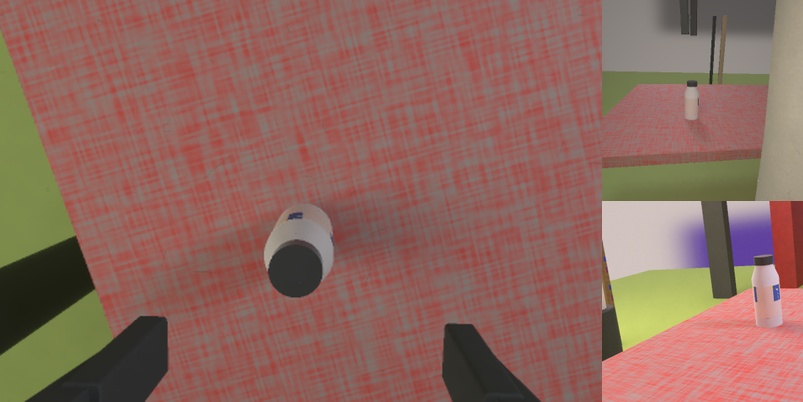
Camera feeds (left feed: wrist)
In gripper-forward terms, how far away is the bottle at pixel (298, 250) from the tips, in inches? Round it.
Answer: 5 in.
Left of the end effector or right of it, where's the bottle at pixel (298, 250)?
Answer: Left.
